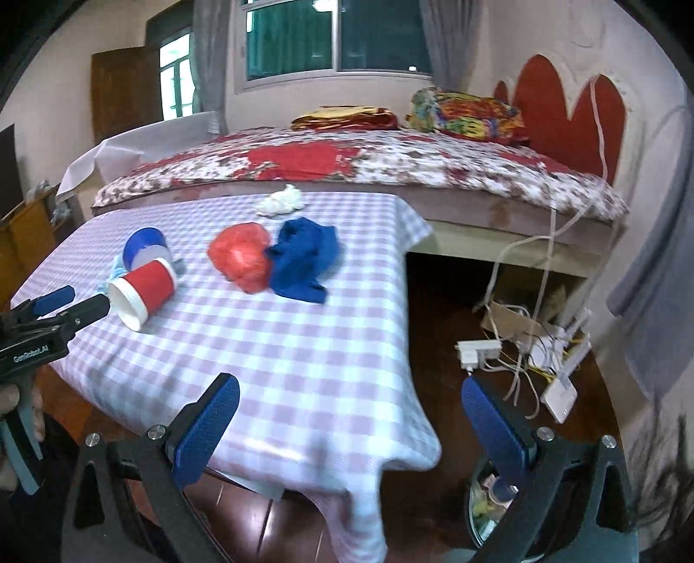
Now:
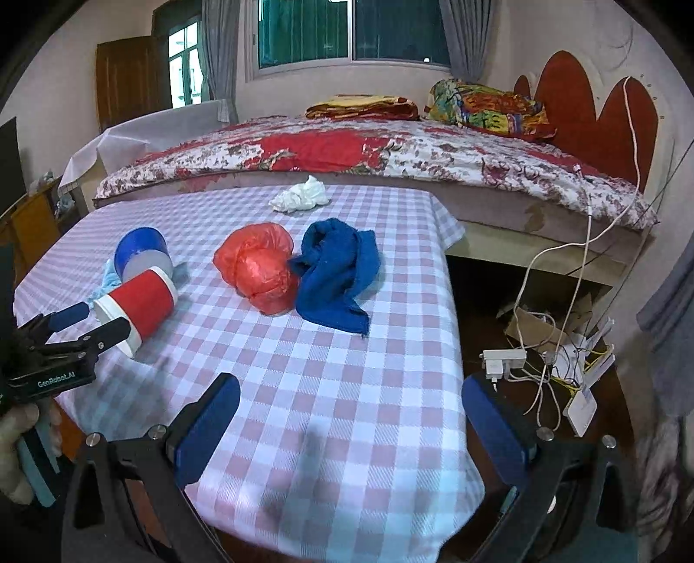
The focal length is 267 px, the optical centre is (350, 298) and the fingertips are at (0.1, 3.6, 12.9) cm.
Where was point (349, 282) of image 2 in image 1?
[312, 265]
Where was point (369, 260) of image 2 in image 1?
[329, 249]
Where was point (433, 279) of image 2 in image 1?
[384, 263]
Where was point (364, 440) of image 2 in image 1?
[318, 376]
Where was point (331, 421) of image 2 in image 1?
[293, 363]
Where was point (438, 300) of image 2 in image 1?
[387, 278]
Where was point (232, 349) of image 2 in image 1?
[220, 318]
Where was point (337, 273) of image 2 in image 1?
[303, 258]
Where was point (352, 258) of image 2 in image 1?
[316, 247]
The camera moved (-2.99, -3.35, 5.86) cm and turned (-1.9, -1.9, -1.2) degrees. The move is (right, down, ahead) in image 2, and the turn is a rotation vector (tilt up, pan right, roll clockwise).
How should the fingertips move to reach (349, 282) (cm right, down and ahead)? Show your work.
Same point in image 1: (312, 265)
Lens distortion: small
Without the rotation = (312, 265) rotated by (1.9, 1.9, 1.2) degrees = (322, 255)
Disparity in x = 322 - 349 = -27 px
Pixels from centre = 322 - 350 = -28 px
Depth = (focal length * move right - pixels from centre * move ahead) / disparity = (267 * (-2.99) - (-28) * 5.86) / (-27) = (-798.33 - (-164.08)) / (-27) = -634.25 / (-27) = 23.5 cm
Right of the camera = (x - centre x) * depth / focal length = (349 - 350) * 23.5 / 267 = -0.1 cm
Down from the camera = (y - centre y) * depth / focal length = (282 - 298) * 23.5 / 267 = -1.4 cm
Offset = (right, down, depth) - fingertips = (-0.1, -1.4, 23.5) - (0.1, 3.6, 12.9) = (-0.2, -5.0, 10.6) cm
Between the fingers? no
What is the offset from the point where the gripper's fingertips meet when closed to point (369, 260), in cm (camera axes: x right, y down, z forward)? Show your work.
Same point in image 1: (329, 249)
Lens distortion: small
Without the rotation = (329, 249) rotated by (1.9, 1.9, 1.2) degrees = (339, 240)
Disparity in x = 339 - 369 = -30 px
Pixels from centre = 339 - 350 = -11 px
Depth = (focal length * move right - pixels from centre * move ahead) / disparity = (267 * (-2.99) - (-11) * 5.86) / (-30) = (-798.33 - (-64.46)) / (-30) = -733.87 / (-30) = 24.5 cm
Right of the camera = (x - centre x) * depth / focal length = (369 - 350) * 24.5 / 267 = 1.7 cm
Down from the camera = (y - centre y) * depth / focal length = (260 - 298) * 24.5 / 267 = -3.5 cm
Offset = (right, down, depth) - fingertips = (1.7, -3.5, 24.5) - (0.1, 3.6, 12.9) = (1.6, -7.1, 11.6) cm
Between the fingers? no
